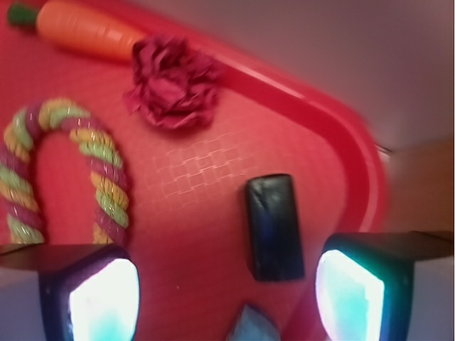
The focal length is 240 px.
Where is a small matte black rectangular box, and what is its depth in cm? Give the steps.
Position in the image: (271, 199)
Opposite edges: (269, 175), (279, 281)
Span in the image = sqrt((279 - 269)^2 + (281 - 175)^2) = 106 px
Real span: about 4.6 cm
Depth = focal length * real span / span in the image = 240 * 4.6 / 106 = 10.4 cm
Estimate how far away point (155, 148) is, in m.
0.15
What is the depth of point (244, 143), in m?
0.15
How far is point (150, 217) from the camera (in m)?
0.14
